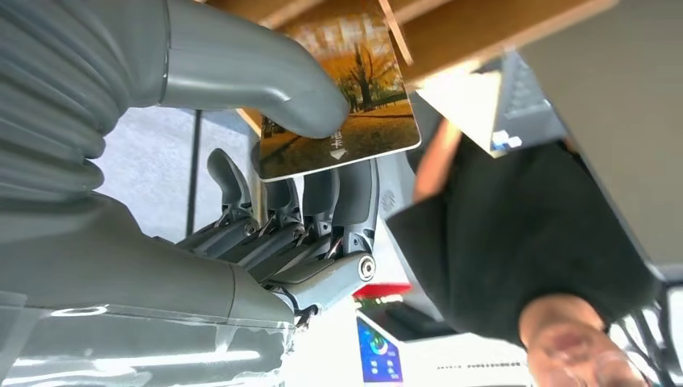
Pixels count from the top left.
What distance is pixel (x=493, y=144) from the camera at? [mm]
Approximately 492 mm.
